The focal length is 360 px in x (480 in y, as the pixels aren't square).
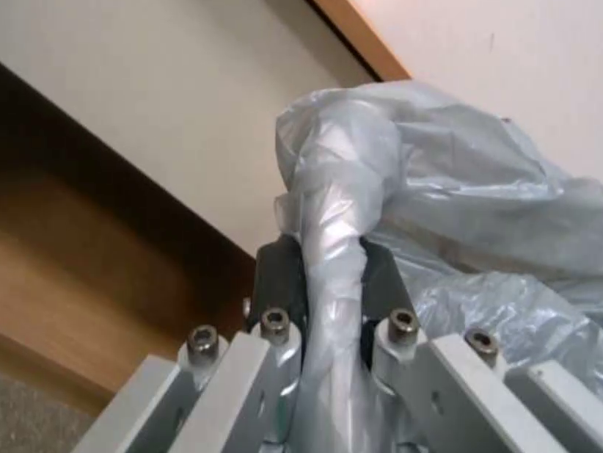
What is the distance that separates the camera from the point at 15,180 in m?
0.430

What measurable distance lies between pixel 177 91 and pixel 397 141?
157 mm

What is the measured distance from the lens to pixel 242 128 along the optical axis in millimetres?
252

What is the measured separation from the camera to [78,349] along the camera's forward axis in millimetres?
375

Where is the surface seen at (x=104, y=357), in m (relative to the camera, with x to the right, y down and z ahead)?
(-0.222, 0.111, 0.390)

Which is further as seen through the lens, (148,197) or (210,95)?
(148,197)

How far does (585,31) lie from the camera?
1.819 ft

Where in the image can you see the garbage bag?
(333, 266)

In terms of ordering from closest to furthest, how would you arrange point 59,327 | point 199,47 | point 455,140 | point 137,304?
point 455,140
point 199,47
point 59,327
point 137,304

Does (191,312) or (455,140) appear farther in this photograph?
(191,312)

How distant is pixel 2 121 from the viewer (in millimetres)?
461

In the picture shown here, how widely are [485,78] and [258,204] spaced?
18.59 inches

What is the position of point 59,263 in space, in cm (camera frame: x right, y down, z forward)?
(-28.9, 3.3, 41.1)

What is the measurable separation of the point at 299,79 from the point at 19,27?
179mm

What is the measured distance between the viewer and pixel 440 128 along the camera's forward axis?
0.156 meters

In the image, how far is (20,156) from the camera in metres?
0.453

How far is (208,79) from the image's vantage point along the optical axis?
0.775ft

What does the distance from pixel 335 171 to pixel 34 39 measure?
0.217 meters
